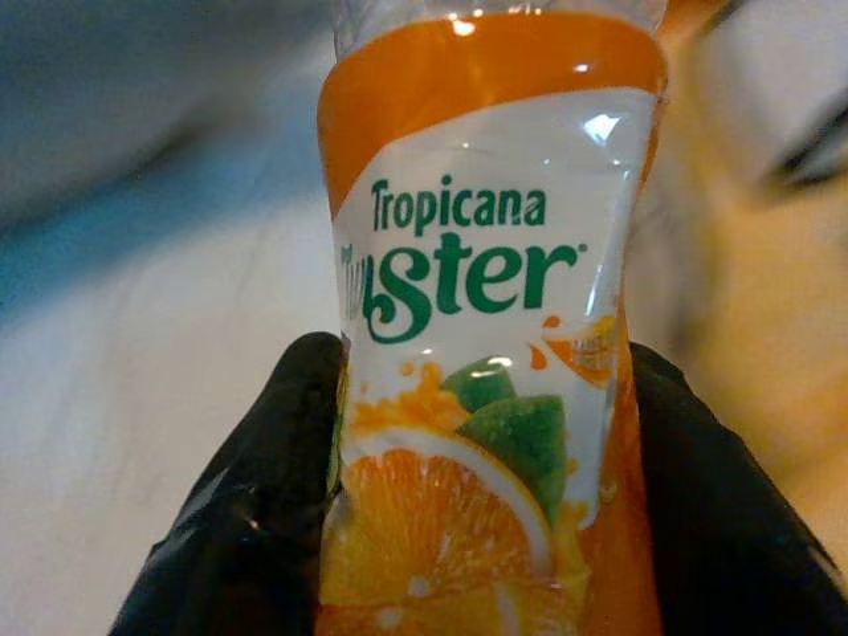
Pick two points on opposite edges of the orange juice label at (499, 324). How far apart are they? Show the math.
Physical size ≈ 3.4 cm
Endpoints: (344, 323), (622, 325)
Apparent size = sqrt((622 - 344)^2 + (325 - 323)^2) = 278 px
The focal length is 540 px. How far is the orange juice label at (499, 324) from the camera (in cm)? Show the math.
Distance = focal length * physical size / apparent size = 540 * 3.4 / 278 = 6.6 cm
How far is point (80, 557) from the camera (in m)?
0.155
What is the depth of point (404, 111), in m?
0.063
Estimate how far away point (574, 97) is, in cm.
6.0
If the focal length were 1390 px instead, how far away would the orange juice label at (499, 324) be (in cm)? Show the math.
Distance = focal length * physical size / apparent size = 1390 * 3.4 / 278 = 17.0 cm
